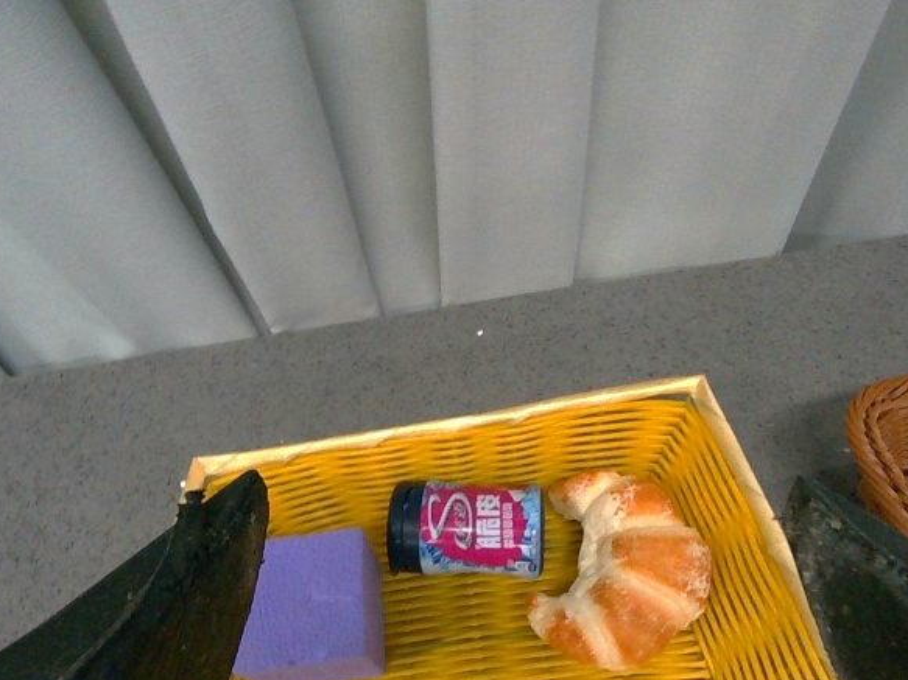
**Question:** To get the yellow tray-like basket seen at [745, 677] over to the brown basket seen at [904, 419], would it have to go right or left in the image?
**Answer:** right

**Question:** Hey, if I want the gripper to keep clear of the yellow tray-like basket seen at [745, 677], should it head down or up in the picture?
**Answer:** up

**Question:** In the image, to move the brown basket seen at [904, 419] to the yellow tray-like basket seen at [745, 677], is the direction down or up?
**Answer:** down

**Question:** Advancing 9 inches: do the gripper fingertips pass the yellow tray-like basket seen at [745, 677]?
**Answer:** yep

**Question:** gripper goes 10 inches forward, fingertips past the brown basket seen at [904, 419]?
**Answer:** yep

